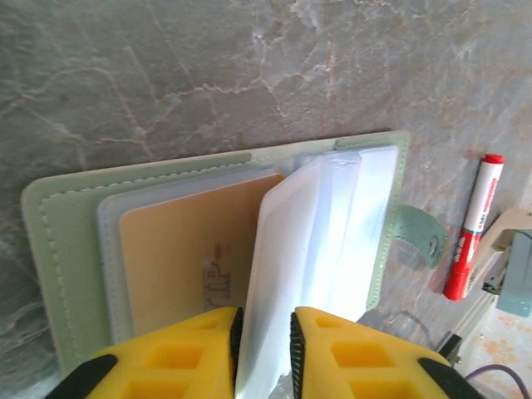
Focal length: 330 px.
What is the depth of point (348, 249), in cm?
16.4
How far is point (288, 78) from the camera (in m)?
0.105
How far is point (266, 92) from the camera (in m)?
0.101
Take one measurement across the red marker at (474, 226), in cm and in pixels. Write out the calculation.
Actual size: about 1.7 cm
Opposite edges: (464, 224), (483, 229)
Size in pixels = sqrt((483 - 464)^2 + (229 - 224)^2) = 20 px
